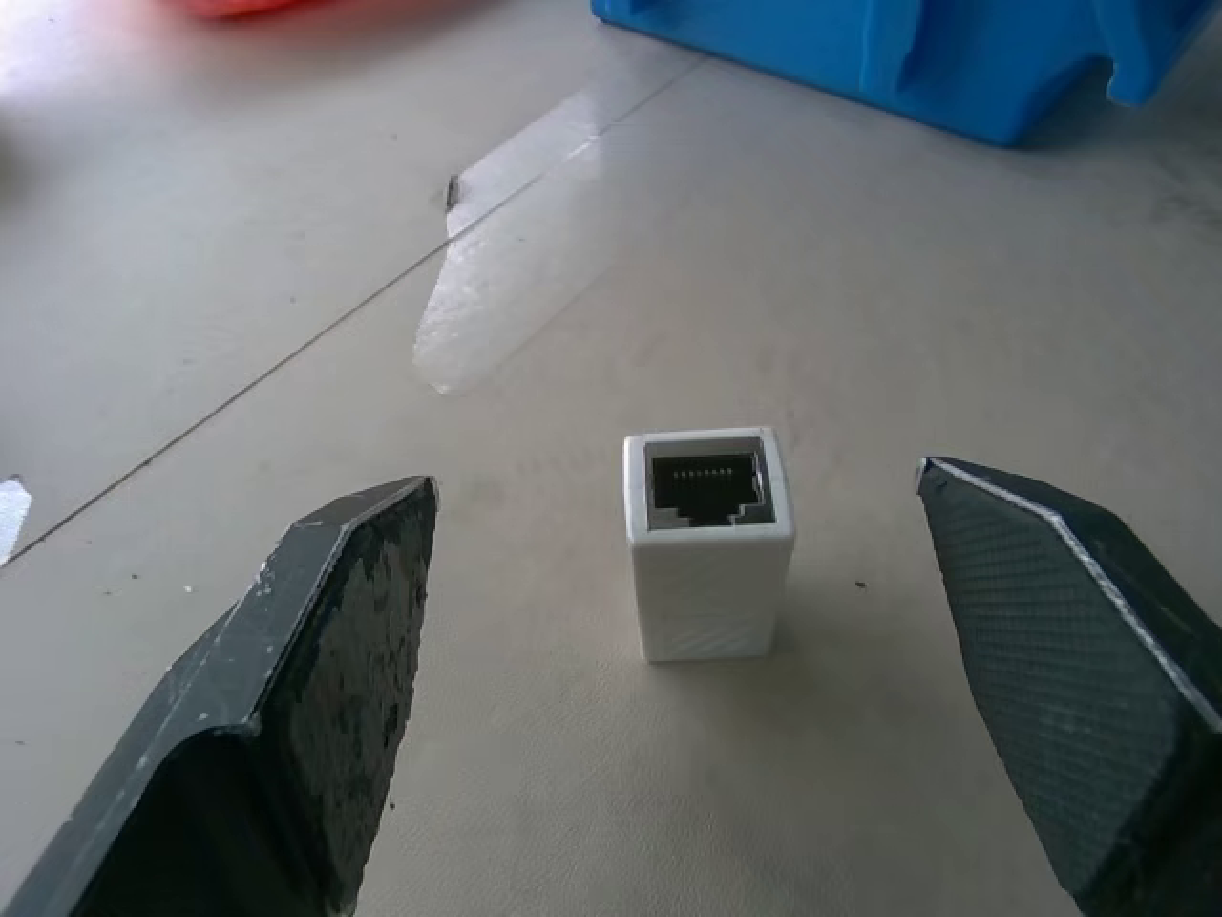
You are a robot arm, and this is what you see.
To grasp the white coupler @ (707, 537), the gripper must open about 20 mm.
